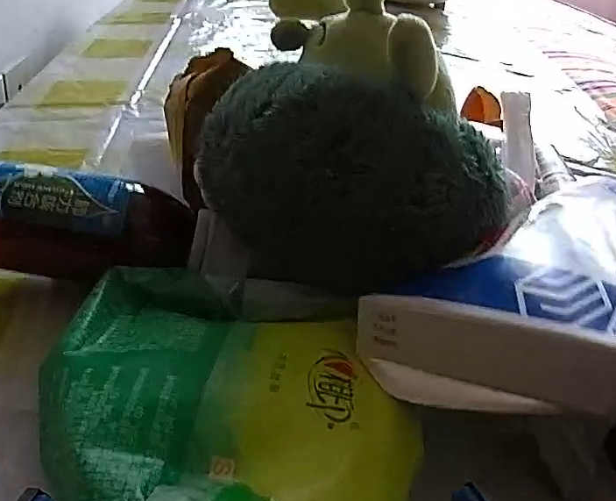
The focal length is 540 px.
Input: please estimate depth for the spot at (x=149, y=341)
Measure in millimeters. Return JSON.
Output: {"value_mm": 147}
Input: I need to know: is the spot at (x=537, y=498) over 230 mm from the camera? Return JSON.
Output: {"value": false}
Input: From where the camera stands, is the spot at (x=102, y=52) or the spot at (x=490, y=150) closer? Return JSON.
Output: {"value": "spot at (x=490, y=150)"}
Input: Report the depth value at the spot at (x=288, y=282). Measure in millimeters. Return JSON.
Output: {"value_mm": 176}
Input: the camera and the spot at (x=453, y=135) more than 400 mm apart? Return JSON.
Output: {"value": false}
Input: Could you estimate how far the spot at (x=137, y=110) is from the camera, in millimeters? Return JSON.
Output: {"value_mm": 337}
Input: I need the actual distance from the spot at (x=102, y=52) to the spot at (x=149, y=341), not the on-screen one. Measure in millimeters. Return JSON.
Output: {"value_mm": 372}
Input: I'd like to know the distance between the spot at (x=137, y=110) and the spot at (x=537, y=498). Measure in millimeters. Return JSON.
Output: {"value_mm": 316}
